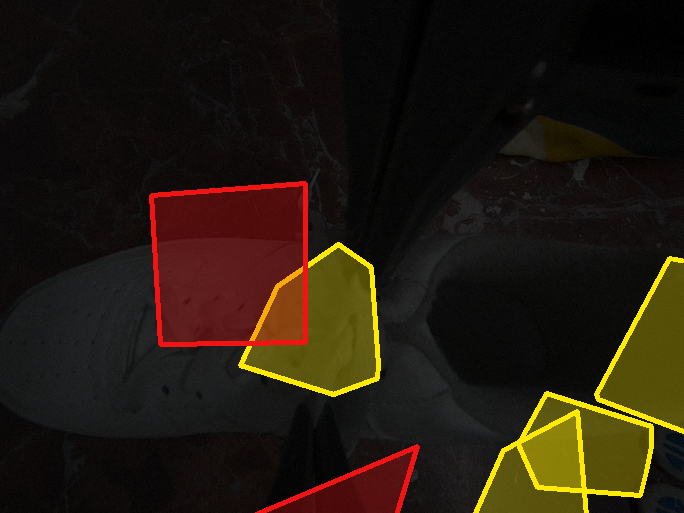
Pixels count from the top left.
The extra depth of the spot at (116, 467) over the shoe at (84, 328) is 37 mm.
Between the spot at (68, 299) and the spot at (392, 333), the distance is 141 mm.
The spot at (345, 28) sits 62 mm from the camera.
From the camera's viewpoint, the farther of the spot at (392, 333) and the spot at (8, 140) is the spot at (8, 140).
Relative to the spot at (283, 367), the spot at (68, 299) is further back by 25 mm.
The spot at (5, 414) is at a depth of 144 mm.
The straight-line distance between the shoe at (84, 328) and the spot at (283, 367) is 90 mm.
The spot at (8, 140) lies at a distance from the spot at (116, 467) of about 222 mm.
